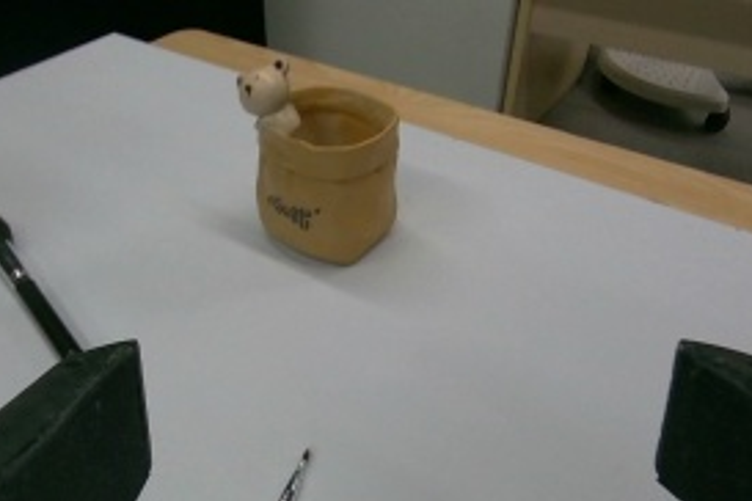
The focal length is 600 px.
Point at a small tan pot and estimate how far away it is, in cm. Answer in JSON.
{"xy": [326, 202], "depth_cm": 32.2}
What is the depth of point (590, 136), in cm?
170.4
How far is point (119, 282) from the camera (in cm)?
34.8
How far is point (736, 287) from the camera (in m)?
0.34
